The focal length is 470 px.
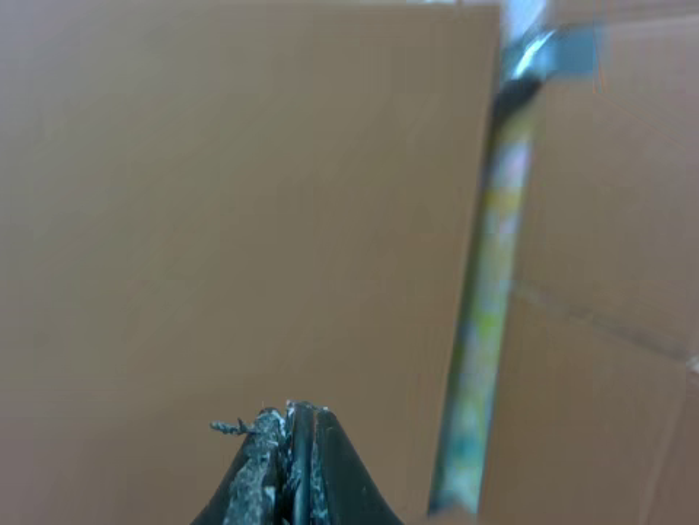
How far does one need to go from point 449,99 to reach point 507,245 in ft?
0.71

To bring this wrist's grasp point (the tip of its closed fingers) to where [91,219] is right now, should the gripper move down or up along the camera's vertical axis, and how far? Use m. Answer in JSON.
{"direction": "up", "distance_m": 0.069}

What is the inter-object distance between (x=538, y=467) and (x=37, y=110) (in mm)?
722

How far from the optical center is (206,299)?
0.44m

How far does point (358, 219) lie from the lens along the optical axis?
1.667ft

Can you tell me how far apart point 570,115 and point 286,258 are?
0.35m

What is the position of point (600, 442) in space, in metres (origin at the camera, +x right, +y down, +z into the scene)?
(0.303, 0.219, 0.599)

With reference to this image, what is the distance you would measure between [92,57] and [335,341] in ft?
1.20

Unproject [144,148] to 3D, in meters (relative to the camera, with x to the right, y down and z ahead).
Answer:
(-0.166, -0.093, 0.370)

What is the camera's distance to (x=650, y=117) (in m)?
0.48

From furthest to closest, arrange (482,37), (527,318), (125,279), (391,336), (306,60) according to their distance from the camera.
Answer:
(527,318)
(391,336)
(482,37)
(306,60)
(125,279)

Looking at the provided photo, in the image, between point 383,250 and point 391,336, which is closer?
point 383,250

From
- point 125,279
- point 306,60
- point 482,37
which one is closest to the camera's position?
point 125,279

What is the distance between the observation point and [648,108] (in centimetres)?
47.8

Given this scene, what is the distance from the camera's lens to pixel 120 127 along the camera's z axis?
0.36 m

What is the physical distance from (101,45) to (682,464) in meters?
0.68

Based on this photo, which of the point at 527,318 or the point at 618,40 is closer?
the point at 618,40

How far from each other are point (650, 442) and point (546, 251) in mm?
237

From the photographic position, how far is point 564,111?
55.1 centimetres

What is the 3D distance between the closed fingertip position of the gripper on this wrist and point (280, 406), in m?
0.46

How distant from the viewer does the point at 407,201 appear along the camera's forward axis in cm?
53.6

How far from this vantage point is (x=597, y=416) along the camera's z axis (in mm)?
596

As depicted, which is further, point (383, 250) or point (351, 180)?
point (383, 250)

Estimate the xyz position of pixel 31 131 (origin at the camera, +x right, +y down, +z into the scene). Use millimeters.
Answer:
(-233, -96, 325)

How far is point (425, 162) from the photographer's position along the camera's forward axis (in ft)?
1.75

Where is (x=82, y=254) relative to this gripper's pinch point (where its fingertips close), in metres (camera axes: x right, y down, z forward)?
(-0.212, -0.041, 0.277)

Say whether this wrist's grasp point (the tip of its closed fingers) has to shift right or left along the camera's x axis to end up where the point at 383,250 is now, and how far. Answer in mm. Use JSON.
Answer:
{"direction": "right", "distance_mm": 46}
